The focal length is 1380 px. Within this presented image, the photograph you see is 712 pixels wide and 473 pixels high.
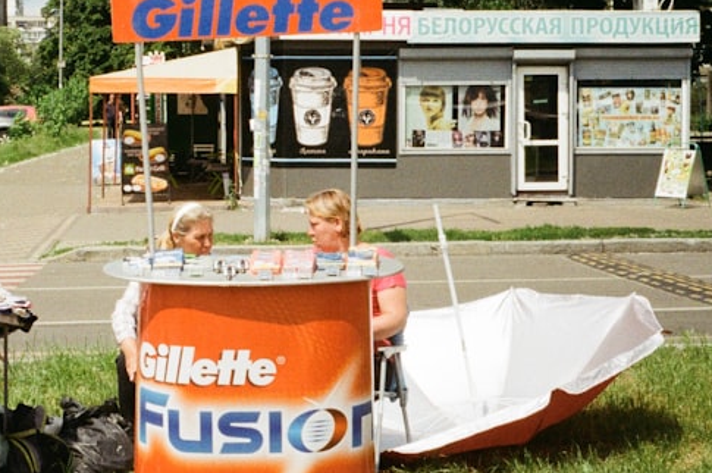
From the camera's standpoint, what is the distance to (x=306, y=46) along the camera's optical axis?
890 inches

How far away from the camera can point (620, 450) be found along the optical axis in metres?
7.15

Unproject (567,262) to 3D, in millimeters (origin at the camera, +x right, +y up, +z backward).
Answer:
(2526, -300, -16915)

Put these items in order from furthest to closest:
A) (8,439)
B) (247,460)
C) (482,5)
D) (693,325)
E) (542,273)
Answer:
(482,5) → (542,273) → (693,325) → (8,439) → (247,460)

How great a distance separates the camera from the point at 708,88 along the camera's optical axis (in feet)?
169

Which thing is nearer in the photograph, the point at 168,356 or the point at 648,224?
the point at 168,356

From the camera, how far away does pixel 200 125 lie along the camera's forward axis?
33.9 meters

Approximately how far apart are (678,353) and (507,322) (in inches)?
81.0

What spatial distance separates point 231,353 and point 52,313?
7.98m

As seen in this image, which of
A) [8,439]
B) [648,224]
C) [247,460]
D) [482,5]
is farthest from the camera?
[482,5]

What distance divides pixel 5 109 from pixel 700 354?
50.1 m

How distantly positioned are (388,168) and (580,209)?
10.7ft

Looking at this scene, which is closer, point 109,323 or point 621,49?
point 109,323

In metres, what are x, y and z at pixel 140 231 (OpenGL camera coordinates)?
(-3.20, 0.07, -20.29)

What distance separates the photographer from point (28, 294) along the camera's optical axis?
47.1 ft

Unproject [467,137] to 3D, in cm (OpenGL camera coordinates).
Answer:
(190, 171, -2387)

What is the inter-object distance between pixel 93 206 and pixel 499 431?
62.5ft

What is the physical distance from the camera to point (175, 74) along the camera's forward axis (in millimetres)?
26033

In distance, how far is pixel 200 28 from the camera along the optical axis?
6.59 metres

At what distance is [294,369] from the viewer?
526cm

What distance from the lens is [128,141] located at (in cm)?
2562

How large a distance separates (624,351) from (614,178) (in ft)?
56.7

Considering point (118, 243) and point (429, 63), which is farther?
point (429, 63)
